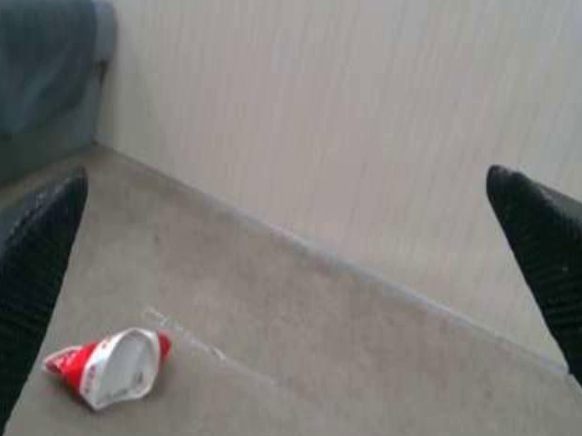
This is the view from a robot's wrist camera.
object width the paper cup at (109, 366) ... 80 millimeters.
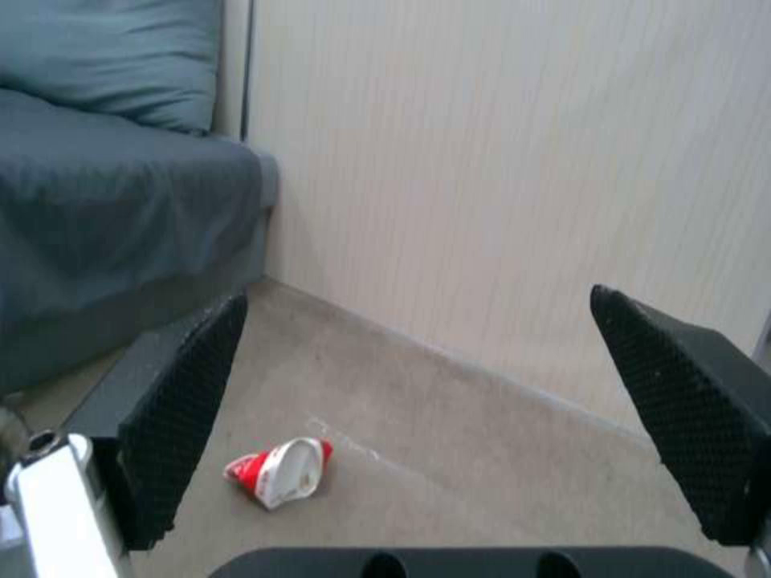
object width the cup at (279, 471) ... 80 millimeters.
